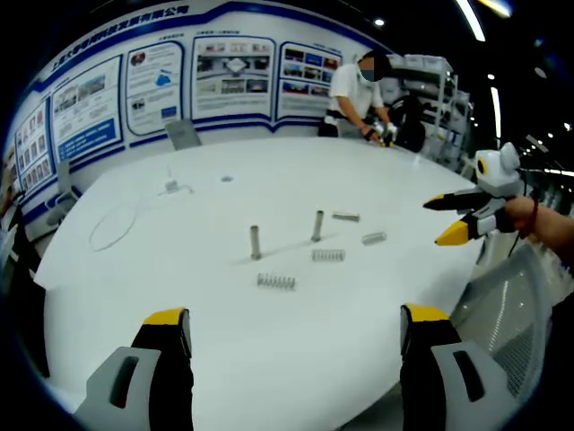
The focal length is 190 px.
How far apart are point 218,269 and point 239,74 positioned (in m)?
2.221

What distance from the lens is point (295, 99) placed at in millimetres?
2093

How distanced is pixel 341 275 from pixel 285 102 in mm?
2382

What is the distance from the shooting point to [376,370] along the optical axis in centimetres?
15.1

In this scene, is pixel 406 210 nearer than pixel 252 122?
Yes

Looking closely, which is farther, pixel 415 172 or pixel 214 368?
pixel 415 172

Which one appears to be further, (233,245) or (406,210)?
(406,210)

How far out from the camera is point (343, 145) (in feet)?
3.550

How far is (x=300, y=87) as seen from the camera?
201.9 cm

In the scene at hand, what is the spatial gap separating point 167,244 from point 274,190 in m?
0.296

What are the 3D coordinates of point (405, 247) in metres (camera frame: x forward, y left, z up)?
(0.333, -0.229, -0.055)

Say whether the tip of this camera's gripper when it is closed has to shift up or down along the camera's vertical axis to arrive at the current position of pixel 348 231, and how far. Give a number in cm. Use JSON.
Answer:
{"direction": "up", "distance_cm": 3.7}

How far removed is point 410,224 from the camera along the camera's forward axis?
403 millimetres

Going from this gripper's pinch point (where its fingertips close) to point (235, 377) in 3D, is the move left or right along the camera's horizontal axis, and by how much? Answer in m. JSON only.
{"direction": "left", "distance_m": 0.063}

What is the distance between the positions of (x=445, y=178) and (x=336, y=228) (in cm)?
100.5

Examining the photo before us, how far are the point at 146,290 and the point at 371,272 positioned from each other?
0.356 metres

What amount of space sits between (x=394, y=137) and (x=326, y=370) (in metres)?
1.678

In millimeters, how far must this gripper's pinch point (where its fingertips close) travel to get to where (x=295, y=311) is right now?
121

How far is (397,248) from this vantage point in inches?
12.98

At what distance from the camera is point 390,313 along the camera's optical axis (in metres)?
0.215

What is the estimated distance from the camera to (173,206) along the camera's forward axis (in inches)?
15.91

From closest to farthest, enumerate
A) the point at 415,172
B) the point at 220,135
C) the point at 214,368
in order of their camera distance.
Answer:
1. the point at 214,368
2. the point at 415,172
3. the point at 220,135

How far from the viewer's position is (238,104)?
1.827 metres

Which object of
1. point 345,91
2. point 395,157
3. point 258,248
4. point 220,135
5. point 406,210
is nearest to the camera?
point 258,248

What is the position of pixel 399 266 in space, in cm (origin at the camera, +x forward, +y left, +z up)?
(29.1, -18.9, -8.1)

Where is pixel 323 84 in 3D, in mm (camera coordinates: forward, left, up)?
(2122, -428, 1867)

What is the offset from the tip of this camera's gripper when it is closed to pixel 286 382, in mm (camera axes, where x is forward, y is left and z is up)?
(28, 10, -110)
